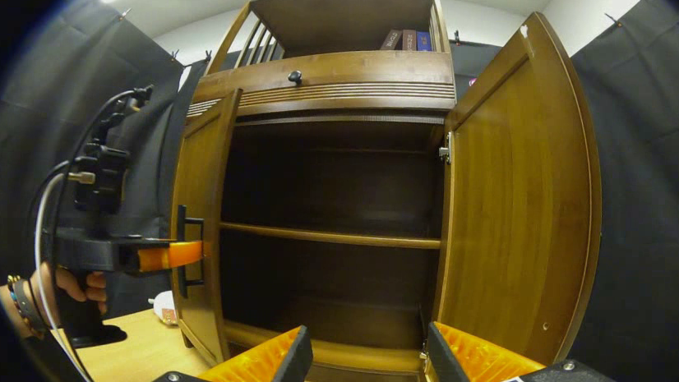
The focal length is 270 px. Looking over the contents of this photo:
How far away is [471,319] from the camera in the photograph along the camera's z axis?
23.0cm

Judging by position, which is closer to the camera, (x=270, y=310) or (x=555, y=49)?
(x=555, y=49)

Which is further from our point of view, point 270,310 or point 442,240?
point 270,310

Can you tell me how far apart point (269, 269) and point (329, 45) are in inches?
39.58

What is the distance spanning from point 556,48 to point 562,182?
0.101m

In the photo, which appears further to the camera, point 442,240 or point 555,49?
point 442,240

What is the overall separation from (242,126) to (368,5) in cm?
62.7

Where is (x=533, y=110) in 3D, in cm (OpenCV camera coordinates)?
(13.9, -7.0, 14.5)

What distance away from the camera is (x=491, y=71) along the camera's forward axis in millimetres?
206

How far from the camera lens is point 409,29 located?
0.756 m

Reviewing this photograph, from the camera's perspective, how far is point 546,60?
114 mm

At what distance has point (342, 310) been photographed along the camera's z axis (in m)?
0.724

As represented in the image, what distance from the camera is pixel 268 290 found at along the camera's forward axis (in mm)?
848

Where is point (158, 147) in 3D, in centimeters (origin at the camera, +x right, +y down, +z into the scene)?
(-95.1, -26.9, 112.0)

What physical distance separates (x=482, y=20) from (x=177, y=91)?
1.847 m

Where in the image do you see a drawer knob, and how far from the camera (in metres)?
(295, 76), 0.464 metres

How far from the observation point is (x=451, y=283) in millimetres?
324

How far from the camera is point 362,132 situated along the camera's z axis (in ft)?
1.762
